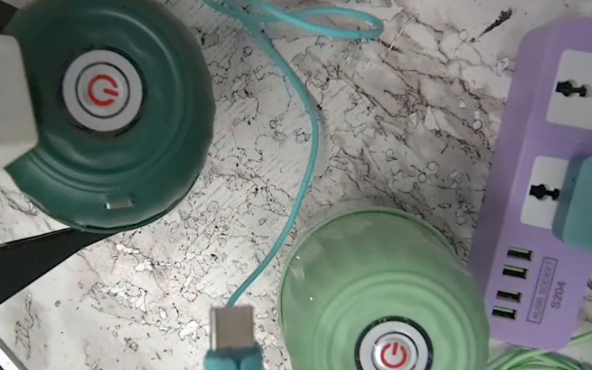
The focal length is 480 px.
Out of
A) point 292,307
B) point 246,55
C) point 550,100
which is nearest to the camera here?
point 292,307

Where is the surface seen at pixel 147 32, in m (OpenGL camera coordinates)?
(-0.048, 0.045, -0.149)

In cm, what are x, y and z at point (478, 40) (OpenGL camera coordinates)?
(10.0, 7.5, -28.9)

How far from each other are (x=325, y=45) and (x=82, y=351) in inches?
9.57

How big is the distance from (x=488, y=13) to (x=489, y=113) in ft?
0.17

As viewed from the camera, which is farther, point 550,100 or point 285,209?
point 285,209

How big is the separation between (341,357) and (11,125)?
139mm

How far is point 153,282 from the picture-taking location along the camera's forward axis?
0.986ft

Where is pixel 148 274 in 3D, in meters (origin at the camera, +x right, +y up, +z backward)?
(-0.098, -0.055, -0.300)

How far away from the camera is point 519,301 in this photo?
0.27 m

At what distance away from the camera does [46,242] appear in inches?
7.91

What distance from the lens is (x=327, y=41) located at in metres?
0.29

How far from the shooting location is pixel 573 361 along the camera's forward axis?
0.31 meters

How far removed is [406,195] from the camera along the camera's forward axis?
0.30m

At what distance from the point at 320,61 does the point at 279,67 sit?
0.02 meters

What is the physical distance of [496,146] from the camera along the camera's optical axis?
292 mm

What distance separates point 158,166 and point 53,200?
0.116 feet

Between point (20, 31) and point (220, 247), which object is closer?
point (20, 31)

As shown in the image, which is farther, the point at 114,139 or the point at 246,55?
the point at 246,55

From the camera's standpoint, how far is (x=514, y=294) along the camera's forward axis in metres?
0.27

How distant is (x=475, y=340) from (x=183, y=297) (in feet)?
0.59

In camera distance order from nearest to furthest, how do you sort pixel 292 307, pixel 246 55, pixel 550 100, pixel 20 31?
pixel 20 31 → pixel 292 307 → pixel 550 100 → pixel 246 55

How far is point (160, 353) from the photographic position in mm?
305
